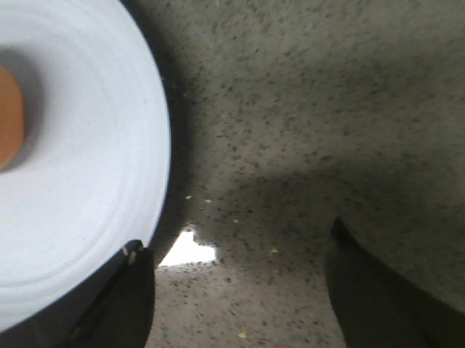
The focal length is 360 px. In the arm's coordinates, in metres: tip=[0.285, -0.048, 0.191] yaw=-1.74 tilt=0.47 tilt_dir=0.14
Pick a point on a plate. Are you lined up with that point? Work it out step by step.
Plate: pixel (83, 188)
Going straight down, the gripper lands at: (260, 235)
Gap right in the picture ≈ -0.098 m
Gap up in the picture ≈ 0.029 m
Picture right, in the arm's axes = (cos(yaw), sin(yaw)) = (cos(-1.74), sin(-1.74)) = (-0.168, -0.986)
Picture up, in the arm's axes = (-sin(yaw), cos(yaw)) = (0.986, -0.168)
Move = gap right * picture right + gap up * picture up = -0.098 * (-0.168, -0.986) + 0.029 * (0.986, -0.168) = (0.045, 0.092) m
Goal = tip + move = (0.285, -0.048) + (0.045, 0.092) = (0.330, 0.044) m
Length of the move = sqrt(0.045^2 + 0.092^2) = 0.102 m
Lined up (within 0.02 m)? 0.102 >= 0.02, so no
